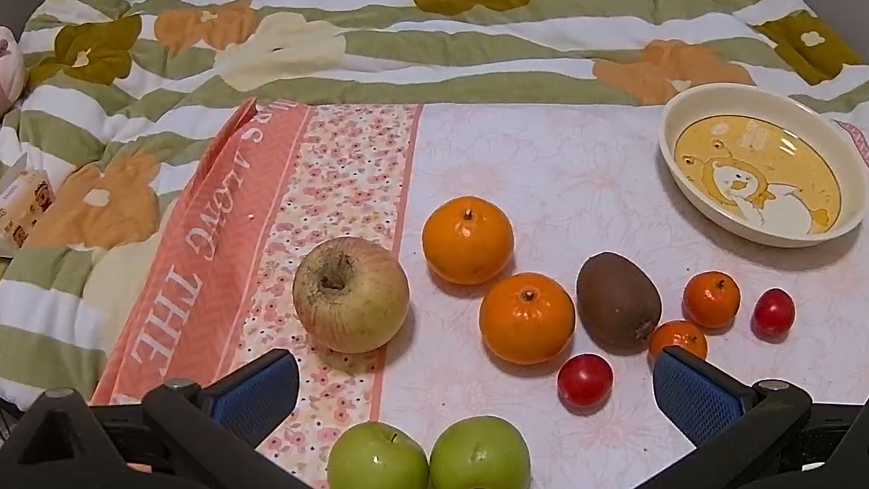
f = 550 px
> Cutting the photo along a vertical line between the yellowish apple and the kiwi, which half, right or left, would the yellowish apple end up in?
Left
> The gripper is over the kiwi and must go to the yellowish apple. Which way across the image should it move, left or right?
Left
